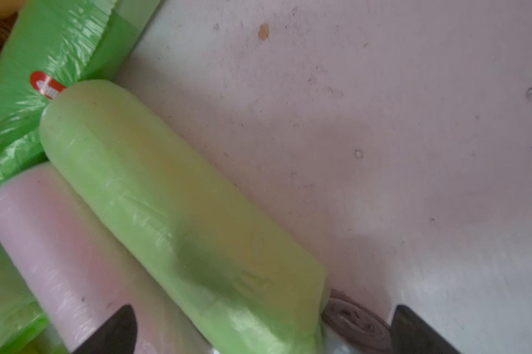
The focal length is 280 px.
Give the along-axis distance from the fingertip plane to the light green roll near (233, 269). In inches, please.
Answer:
0.8 in
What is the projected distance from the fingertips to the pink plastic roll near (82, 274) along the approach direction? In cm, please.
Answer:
2.9 cm
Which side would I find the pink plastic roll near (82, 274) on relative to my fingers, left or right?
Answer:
left
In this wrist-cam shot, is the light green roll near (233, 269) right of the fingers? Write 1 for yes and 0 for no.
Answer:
0
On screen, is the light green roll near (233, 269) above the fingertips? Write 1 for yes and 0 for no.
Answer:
1
